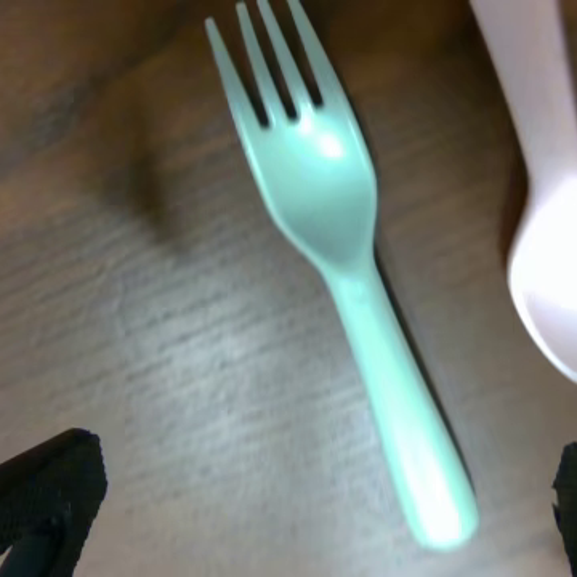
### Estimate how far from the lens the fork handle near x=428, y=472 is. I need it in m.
About 0.149 metres from the camera.

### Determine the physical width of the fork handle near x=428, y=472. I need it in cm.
1.6 centimetres, roughly.

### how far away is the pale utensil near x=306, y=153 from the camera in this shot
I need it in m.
Looks like 0.117 metres.

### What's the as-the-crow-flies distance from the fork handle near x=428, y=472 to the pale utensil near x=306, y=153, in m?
0.095 metres

